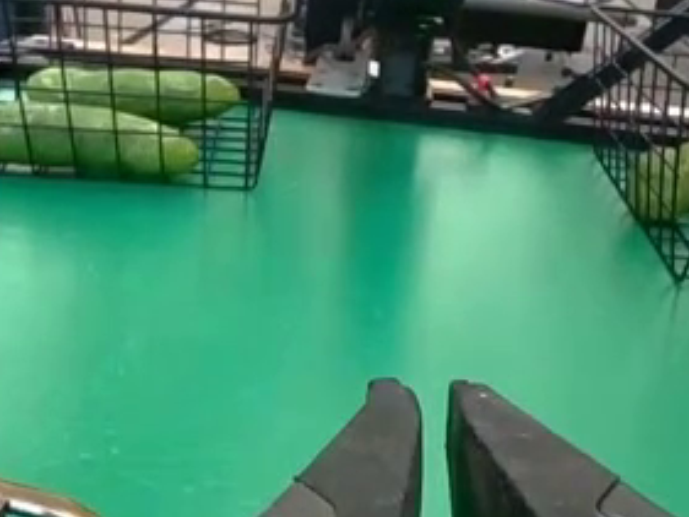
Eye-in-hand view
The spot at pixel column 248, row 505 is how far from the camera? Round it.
The camera is 29cm from the spot at pixel column 248, row 505.
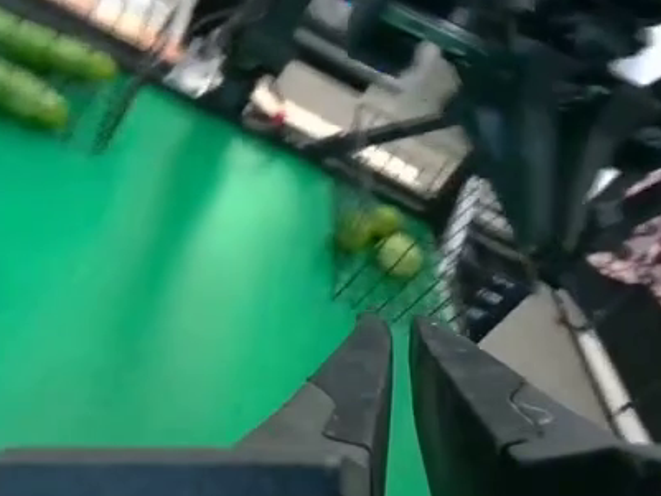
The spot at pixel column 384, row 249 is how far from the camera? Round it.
The camera is 70cm from the spot at pixel column 384, row 249.
